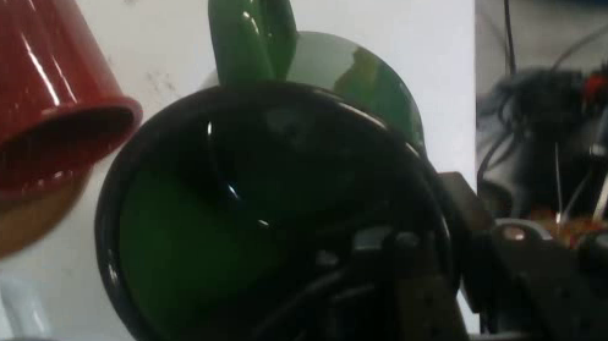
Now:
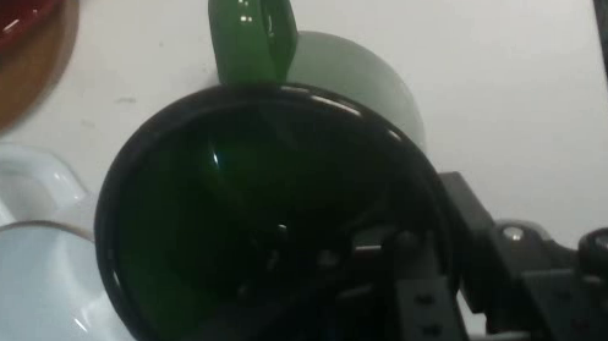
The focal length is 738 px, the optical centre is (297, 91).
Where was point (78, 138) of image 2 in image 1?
[56, 281]
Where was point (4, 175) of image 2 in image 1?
[3, 298]
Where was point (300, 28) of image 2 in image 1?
hidden
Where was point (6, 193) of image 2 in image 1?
[5, 314]
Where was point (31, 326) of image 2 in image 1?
out of view
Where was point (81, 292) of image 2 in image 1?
out of view
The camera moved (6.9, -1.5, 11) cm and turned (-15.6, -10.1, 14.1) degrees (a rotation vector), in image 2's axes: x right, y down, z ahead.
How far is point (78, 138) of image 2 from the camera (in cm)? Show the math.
Match in image 1: (56, 281)
Lens distortion: small
Without the rotation = (56, 281) rotated by (15.6, 10.1, -14.1) degrees = (225, 108)
Disparity in x = 225 - 78 = 147 px
Pixels from centre = 225 - 297 = -72 px
Depth = (focal length · move right - pixels from centre · move ahead) / disparity = (738 · 6.9 - (-72) · 11) / 147 = (5092.2 - (-792)) / 147 = 5884.2 / 147 = 40.0 cm
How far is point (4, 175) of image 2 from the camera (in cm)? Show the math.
Match in image 1: (3, 298)
Lens distortion: small
Without the rotation = (3, 298) rotated by (15.6, 10.1, -14.1) degrees = (184, 132)
Disparity in x = 184 - 4 = 180 px
Pixels from centre = 184 - 297 = -113 px
Depth = (focal length · move right - pixels from centre · move ahead) / disparity = (738 · 6.9 - (-113) · 11) / 180 = (5092.2 - (-1243)) / 180 = 6335.2 / 180 = 35.2 cm
